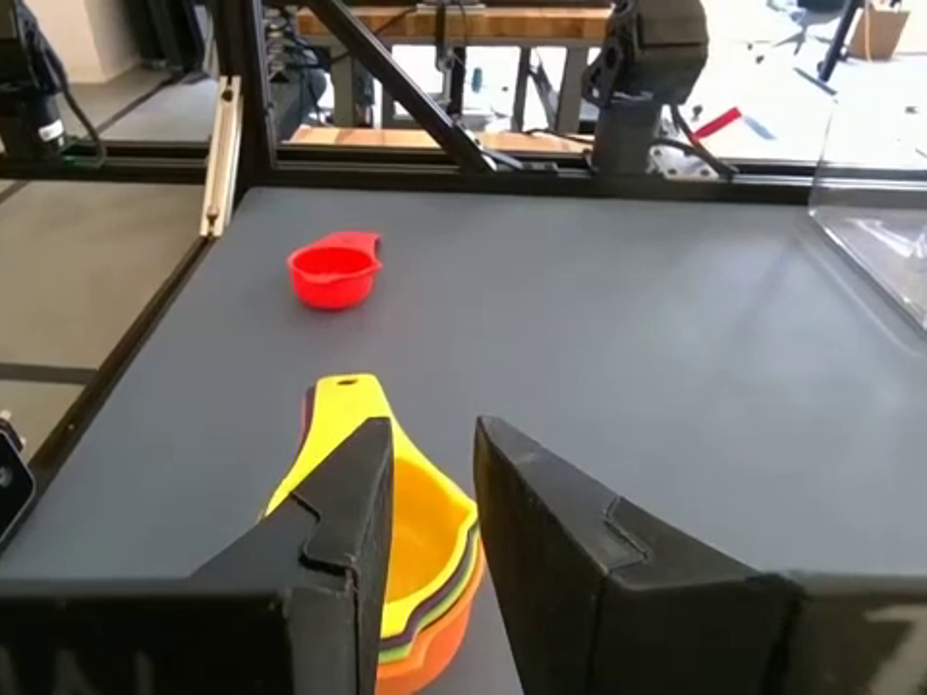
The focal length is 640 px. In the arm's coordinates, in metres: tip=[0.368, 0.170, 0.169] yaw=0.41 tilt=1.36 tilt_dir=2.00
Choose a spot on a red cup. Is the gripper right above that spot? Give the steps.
Red cup: pixel (335, 275)
Spot straight below the gripper: below the image
Gap right in the image: about -0.050 m
Gap up in the image: about 0.304 m
Image right, in the arm's axes = (cos(yaw), sin(yaw)) = (cos(0.41), sin(0.41)) = (0.917, 0.399)
Image up, in the arm's axes = (-sin(yaw), cos(yaw)) = (-0.399, 0.917)
Move = gap right * image right + gap up * image up = -0.050 * (0.917, 0.399) + 0.304 * (-0.399, 0.917) = (-0.167, 0.259) m
New position = tip + move = (0.368, 0.170) + (-0.167, 0.259) = (0.201, 0.429) m
Distance to move = sqrt((-0.167)^2 + 0.259^2) = 0.308 m
Lined up (within 0.02 m)? 0.308 >= 0.02, so no
